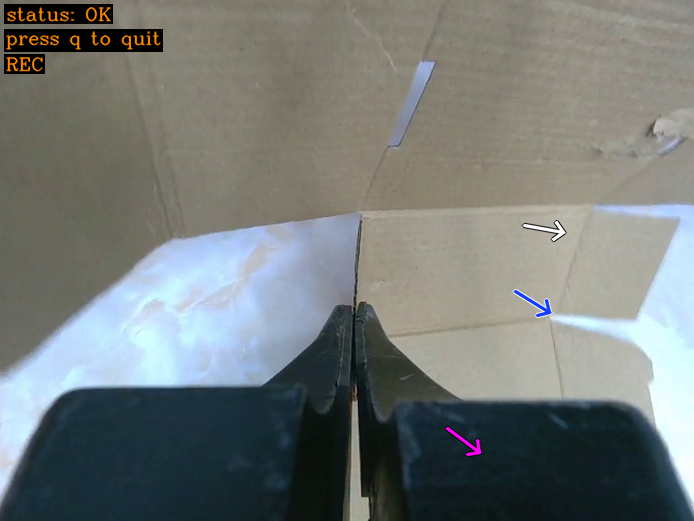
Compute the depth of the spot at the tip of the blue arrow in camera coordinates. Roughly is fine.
I'd say 0.21 m.
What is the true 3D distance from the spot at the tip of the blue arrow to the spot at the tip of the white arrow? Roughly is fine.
Estimated: 0.04 m.
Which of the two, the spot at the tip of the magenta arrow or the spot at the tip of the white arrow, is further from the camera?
The spot at the tip of the white arrow is further.
